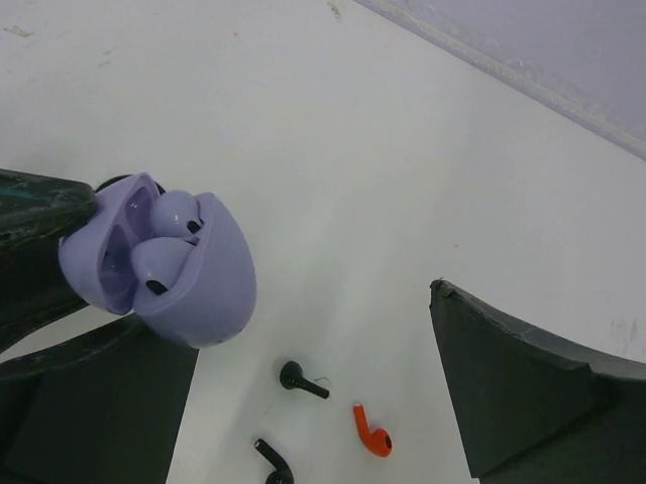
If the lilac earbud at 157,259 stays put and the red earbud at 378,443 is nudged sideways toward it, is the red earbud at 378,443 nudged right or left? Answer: left
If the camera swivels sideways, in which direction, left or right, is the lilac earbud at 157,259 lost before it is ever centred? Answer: right
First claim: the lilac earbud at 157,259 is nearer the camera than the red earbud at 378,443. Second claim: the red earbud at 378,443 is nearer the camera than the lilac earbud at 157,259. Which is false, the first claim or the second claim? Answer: the second claim
